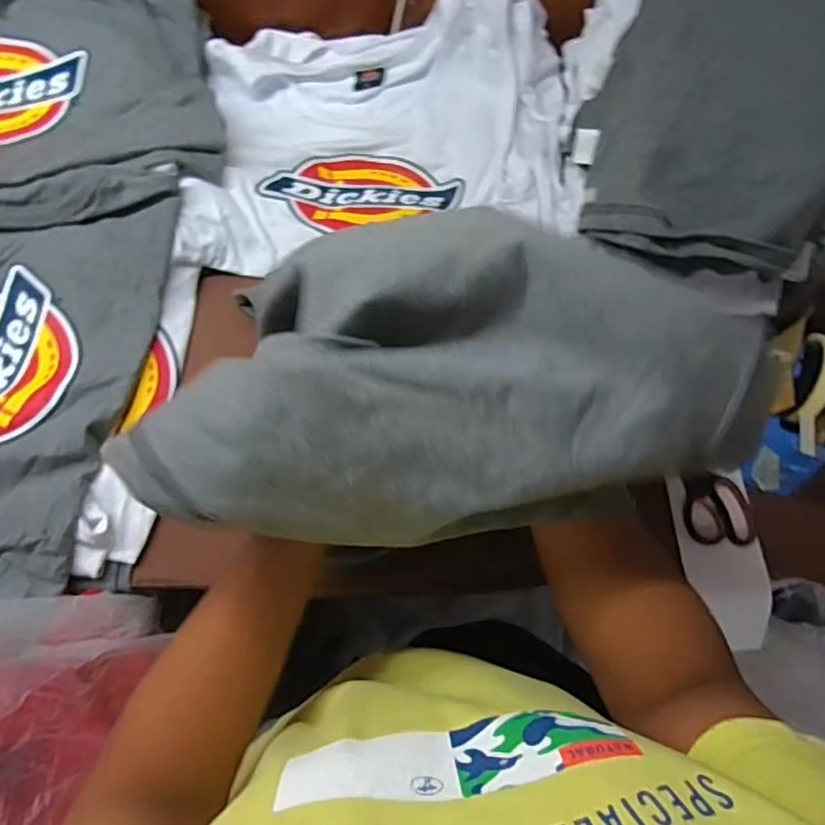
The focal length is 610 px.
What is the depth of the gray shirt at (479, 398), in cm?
32.4
